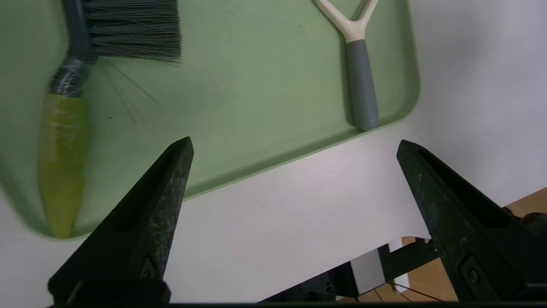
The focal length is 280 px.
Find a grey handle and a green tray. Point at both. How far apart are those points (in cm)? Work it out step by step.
Grey handle: pixel (361, 84), depth ~ 26.2 cm
Green tray: pixel (251, 96), depth ~ 25.5 cm
Gap across the image ~ 10.5 cm
Depth gap = 26.2 - 25.5 = 0.7 cm
Distance = sqrt(gap across the image**2 + depth gap**2) = sqrt(10.5**2 + 0.7**2) = 10.5 cm
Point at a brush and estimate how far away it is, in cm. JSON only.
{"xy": [118, 28], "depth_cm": 18.8}
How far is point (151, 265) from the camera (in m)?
0.079
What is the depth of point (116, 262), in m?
0.066
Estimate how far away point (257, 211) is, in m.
0.277
